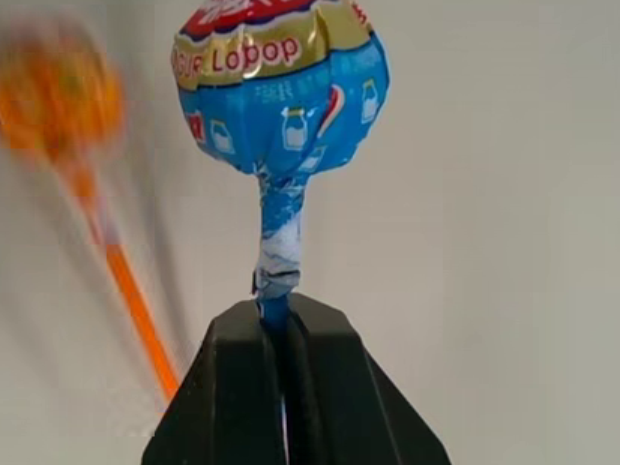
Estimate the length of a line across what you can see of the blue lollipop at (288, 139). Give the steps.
Real span: about 2.6 cm
Edge pixels: (227, 163), (384, 102)
Apparent span = sqrt((384 - 227)^2 + (163 - 102)^2) = 168 px
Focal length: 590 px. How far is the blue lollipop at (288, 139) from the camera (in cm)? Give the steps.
Depth = focal length * real span / apparent span = 590 * 2.6 / 168 = 9.1 cm
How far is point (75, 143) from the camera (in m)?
0.138
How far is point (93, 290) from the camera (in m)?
0.142
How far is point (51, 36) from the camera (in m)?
0.134
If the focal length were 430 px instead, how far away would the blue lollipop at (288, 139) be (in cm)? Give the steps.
Depth = focal length * real span / apparent span = 430 * 2.6 / 168 = 6.7 cm
